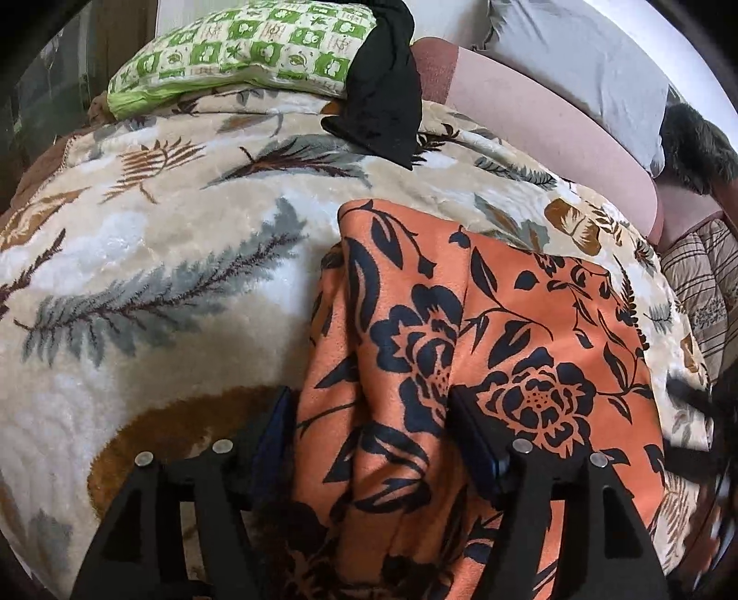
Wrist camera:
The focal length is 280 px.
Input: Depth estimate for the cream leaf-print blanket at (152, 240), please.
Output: around 15 centimetres
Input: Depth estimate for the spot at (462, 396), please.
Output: around 10 centimetres
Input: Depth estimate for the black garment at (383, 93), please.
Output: around 28 centimetres
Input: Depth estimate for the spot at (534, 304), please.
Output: around 13 centimetres
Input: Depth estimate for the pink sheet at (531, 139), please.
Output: around 40 centimetres
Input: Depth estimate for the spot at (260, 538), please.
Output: around 9 centimetres
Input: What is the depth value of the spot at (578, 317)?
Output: around 14 centimetres
